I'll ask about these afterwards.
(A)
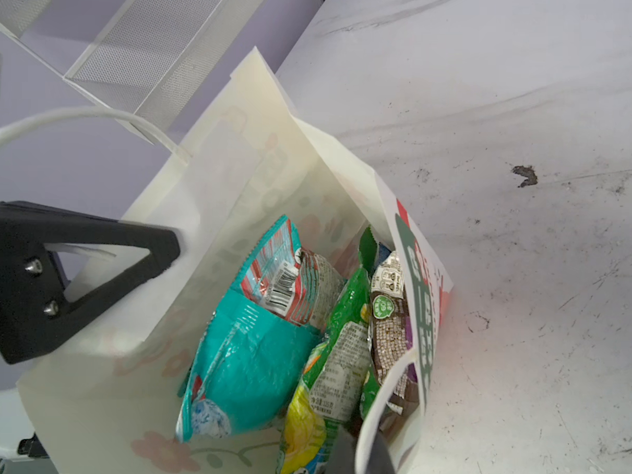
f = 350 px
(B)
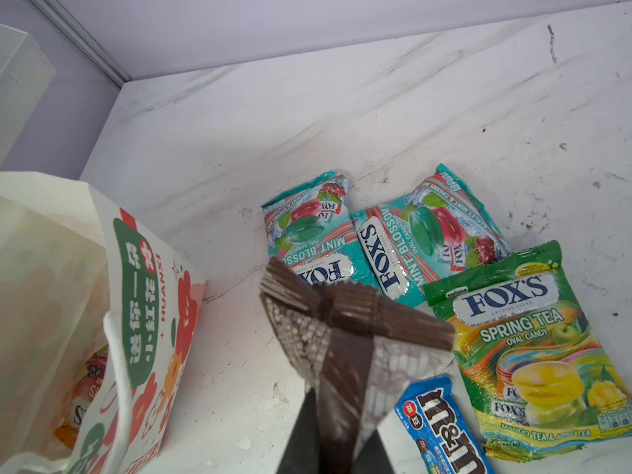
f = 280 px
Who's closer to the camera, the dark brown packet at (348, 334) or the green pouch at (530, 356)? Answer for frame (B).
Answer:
the dark brown packet
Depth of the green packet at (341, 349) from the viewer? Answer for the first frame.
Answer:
22.8cm
